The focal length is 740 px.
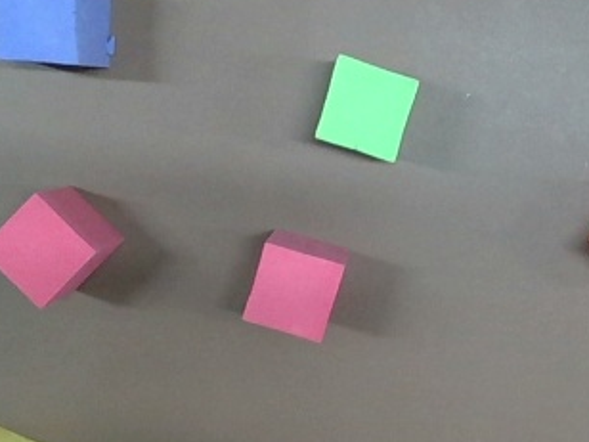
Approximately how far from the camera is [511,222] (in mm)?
560

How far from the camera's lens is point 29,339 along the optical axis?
63.3 centimetres

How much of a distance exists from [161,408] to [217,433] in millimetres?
49

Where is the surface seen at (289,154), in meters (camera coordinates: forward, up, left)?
(0.579, 0.052, 0.002)

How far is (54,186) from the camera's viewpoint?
611mm

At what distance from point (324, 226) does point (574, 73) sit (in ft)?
0.742

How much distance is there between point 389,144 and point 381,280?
0.410ft

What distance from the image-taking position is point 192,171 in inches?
23.33

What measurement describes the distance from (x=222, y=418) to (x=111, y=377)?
0.310 ft

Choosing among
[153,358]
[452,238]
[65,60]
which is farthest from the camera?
[153,358]

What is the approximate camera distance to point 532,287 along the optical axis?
56.5 centimetres

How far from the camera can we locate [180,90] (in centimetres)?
58.6

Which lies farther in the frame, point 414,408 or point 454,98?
point 414,408

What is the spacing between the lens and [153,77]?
1.927 feet

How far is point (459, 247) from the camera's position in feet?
1.868

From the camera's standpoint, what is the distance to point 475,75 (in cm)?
54.9

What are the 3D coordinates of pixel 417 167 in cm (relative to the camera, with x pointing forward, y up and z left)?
(56.6, 4.1, -9.6)

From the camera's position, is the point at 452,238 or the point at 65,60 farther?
the point at 452,238

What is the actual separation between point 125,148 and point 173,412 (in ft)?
0.705

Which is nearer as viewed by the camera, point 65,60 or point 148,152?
point 65,60

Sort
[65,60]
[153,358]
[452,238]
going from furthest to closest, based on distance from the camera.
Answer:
[153,358], [452,238], [65,60]

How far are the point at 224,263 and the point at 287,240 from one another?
0.068 m

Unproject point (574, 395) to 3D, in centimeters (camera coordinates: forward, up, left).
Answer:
(57.1, -14.1, -22.6)
